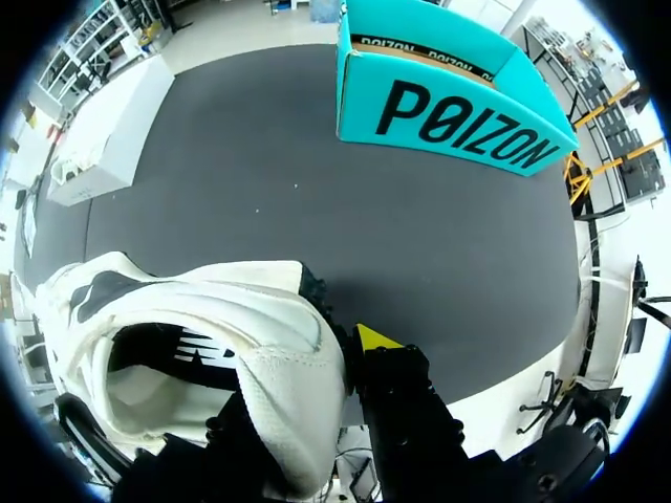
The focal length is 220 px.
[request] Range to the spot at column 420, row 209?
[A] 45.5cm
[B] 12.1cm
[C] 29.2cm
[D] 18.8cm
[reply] [C]
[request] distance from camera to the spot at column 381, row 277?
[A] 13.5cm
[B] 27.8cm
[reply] [B]
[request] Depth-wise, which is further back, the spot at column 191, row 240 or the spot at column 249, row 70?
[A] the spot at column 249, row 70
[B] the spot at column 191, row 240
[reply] [A]
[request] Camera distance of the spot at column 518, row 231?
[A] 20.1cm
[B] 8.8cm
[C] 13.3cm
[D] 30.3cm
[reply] [D]
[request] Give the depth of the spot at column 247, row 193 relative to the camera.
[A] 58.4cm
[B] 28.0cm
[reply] [B]
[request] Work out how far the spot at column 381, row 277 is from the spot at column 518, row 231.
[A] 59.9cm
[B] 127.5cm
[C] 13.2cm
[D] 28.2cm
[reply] [D]
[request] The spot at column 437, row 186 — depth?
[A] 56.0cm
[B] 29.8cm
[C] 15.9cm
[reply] [B]
